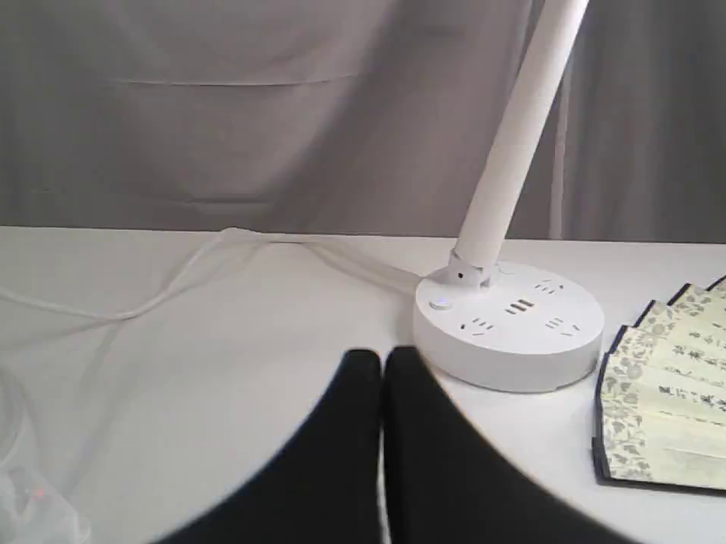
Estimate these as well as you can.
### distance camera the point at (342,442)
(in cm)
8.4

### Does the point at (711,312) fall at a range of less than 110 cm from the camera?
yep

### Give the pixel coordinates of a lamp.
(510,332)

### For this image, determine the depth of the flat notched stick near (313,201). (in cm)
flat notched stick not found

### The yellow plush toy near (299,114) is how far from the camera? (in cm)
yellow plush toy not visible

